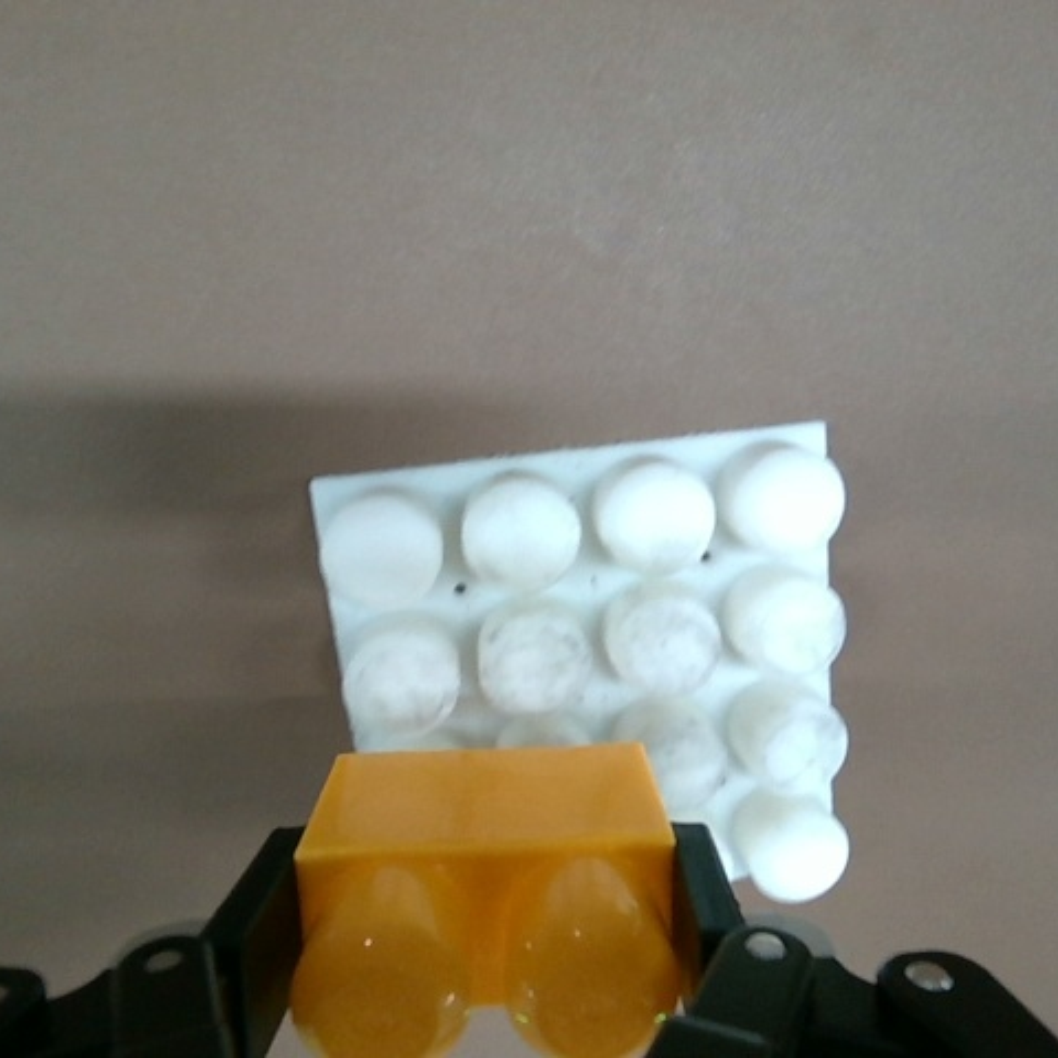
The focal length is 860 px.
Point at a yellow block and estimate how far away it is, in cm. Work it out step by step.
Position in the image: (468, 876)
Endpoints: (300, 900), (671, 900)
Size in pixels = 671 - 300 = 371 px
Actual size ≈ 6.0 cm
Depth = focal length · actual size / size in pixels = 860 · 6.0 / 371 = 13.9 cm
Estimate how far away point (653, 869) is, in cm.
13.8
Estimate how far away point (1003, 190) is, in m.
0.211
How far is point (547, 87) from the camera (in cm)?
19.3
